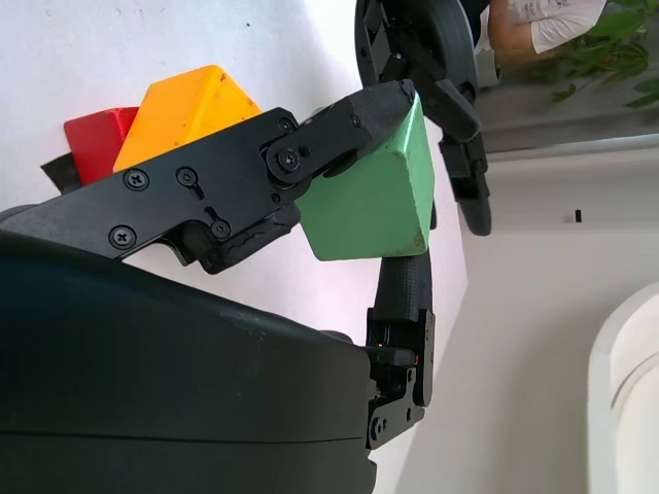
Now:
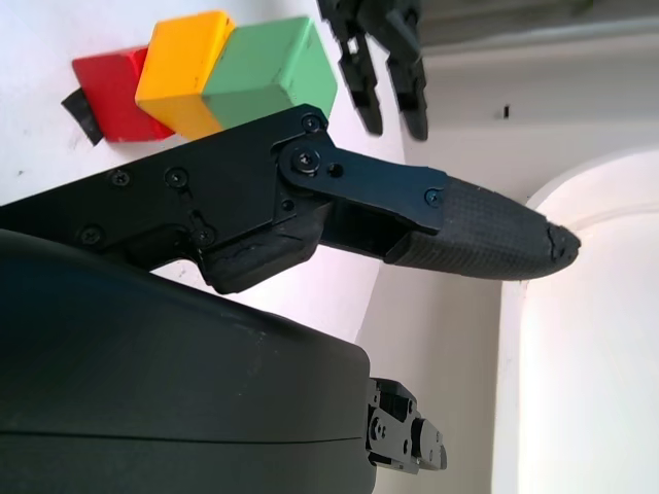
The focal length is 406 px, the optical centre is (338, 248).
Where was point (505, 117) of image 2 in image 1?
[576, 222]
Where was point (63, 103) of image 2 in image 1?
[43, 167]
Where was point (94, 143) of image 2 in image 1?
hidden
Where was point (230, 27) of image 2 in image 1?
[224, 85]
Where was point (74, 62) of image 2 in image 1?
[66, 123]
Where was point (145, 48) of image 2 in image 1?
[134, 109]
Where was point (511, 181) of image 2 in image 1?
[588, 291]
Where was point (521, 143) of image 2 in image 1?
[598, 249]
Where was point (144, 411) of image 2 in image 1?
on the gripper
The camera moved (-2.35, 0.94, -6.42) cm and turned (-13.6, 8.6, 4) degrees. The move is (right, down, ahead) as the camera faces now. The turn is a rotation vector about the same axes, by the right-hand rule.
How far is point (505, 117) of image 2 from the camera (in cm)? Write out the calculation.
Same point in image 1: (576, 222)
Lens distortion: small
With the camera's turn undone = (576, 222) rotated by (13.6, -8.6, -4) degrees = (503, 113)
Shift in y = 113 − 117 = -4 px, too small to triangulate
Depth by eye ≈ 128.3 cm
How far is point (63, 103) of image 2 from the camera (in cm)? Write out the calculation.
Same point in image 1: (43, 167)
Lens distortion: small
With the camera's turn undone = (43, 167) rotated by (13.6, -8.6, -4) degrees = (-104, 68)
Shift in x = -104 − 63 = -167 px
Pixels from centre = -104 − 338 = -442 px
Depth = (focal length × move right − pixels from centre × move ahead) / shift = (406 × (-2.35) − (-442) × (-6.42)) / (-167) = (-954.1 − 2837.64) / (-167) = -3791.74 / (-167) = 22.7 cm
